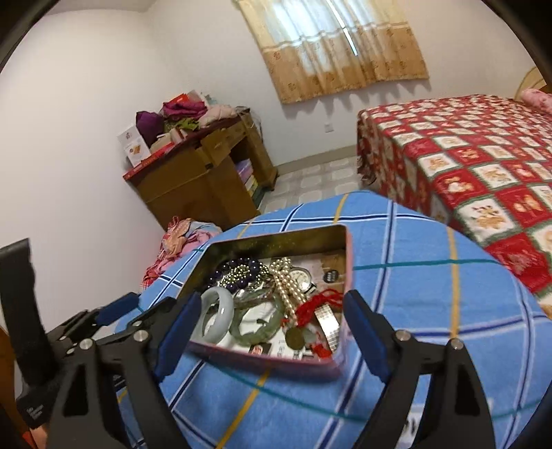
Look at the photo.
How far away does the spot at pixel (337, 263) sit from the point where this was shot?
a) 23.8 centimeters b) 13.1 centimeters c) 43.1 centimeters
a

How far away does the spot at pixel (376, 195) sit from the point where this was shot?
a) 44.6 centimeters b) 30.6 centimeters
b

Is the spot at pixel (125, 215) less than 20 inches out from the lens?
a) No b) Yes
a

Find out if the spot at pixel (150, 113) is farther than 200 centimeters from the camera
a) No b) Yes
a

